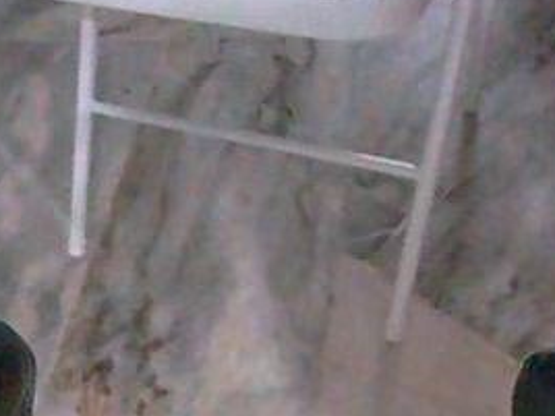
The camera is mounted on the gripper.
### Need depth of the surface at <319, 69> from the camera. Measure in cm. Answer in JSON.
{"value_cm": 125.0}

### Does the surface at <170, 137> sit beyond the 90 cm mark from the camera? Answer in JSON.
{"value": true}

### Does the gap between the lens and the surface at <280, 147> exceed 190 cm? Answer in JSON.
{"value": false}

### Is the camera more than 200 cm away from the surface at <139, 385>? Answer in JSON.
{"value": false}

### Camera-to-surface at <247, 379> range (cm)? Answer in JSON.
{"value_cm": 89.5}

### Tell me the distance between the camera and the surface at <435, 390>. Measure in cm. Answer in JSON.
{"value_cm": 87.8}

### i need the depth for the surface at <427, 212>
Measure in cm. Answer in JSON.
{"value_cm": 87.2}

